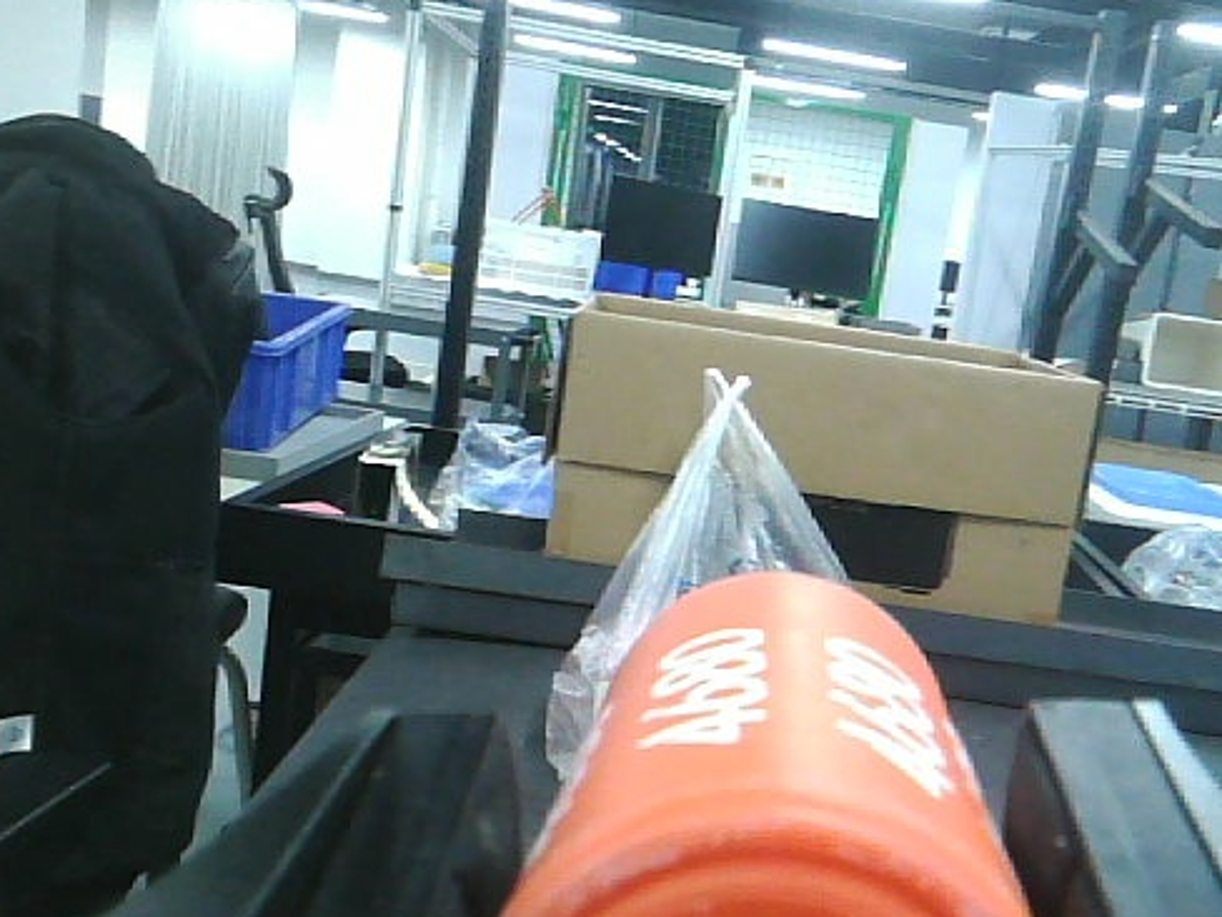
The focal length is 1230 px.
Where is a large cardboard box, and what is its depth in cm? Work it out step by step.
Location: (917, 437)
Edges: (555, 420), (1081, 494)
Size in pixels = sqrt((1081 - 555)^2 + (494 - 420)^2) = 531 px
Real size ≈ 44.5 cm
Depth = focal length * real size / size in pixels = 1230 * 44.5 / 531 = 103.1 cm
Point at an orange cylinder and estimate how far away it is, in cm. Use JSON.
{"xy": [767, 900], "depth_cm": 8.1}
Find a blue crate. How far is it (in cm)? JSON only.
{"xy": [296, 364], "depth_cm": 160.2}
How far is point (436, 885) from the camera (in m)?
0.086
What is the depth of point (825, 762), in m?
0.093
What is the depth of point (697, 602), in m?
0.141
